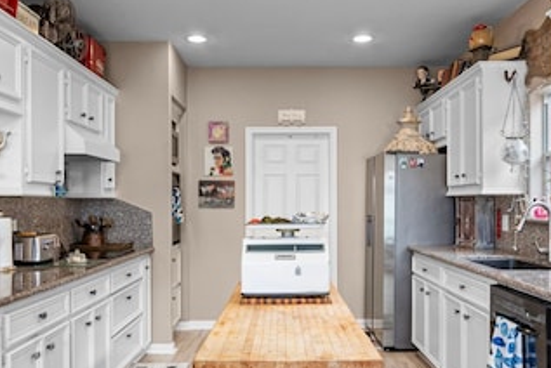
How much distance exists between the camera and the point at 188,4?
391 cm

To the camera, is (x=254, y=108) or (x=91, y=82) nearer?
(x=91, y=82)

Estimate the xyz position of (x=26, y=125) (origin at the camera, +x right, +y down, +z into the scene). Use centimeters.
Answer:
(-142, -33, 320)

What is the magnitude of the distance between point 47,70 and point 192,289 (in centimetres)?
267

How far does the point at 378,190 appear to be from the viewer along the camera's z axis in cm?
486

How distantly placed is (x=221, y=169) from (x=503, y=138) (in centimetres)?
275

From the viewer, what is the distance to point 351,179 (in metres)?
5.53

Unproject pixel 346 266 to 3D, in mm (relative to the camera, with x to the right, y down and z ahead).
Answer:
(731, 846, 5485)

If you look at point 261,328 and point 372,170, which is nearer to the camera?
point 261,328

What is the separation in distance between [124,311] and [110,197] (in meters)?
1.10

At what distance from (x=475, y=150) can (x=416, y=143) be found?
30.2 inches

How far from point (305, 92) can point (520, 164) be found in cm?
251

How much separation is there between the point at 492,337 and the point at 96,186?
10.6ft

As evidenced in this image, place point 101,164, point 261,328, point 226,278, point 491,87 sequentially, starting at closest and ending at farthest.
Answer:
1. point 261,328
2. point 491,87
3. point 101,164
4. point 226,278

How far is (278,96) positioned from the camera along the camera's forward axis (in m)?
5.58

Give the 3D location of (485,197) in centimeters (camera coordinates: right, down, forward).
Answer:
(170, 11, 434)

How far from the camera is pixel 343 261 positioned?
549 cm

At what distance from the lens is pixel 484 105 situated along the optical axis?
3843 millimetres

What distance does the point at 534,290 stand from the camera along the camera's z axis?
232 cm

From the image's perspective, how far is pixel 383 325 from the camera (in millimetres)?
4736

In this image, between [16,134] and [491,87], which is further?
[491,87]

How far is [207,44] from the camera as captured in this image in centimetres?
481

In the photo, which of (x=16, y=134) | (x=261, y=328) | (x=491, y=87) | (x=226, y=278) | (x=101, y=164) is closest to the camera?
(x=261, y=328)
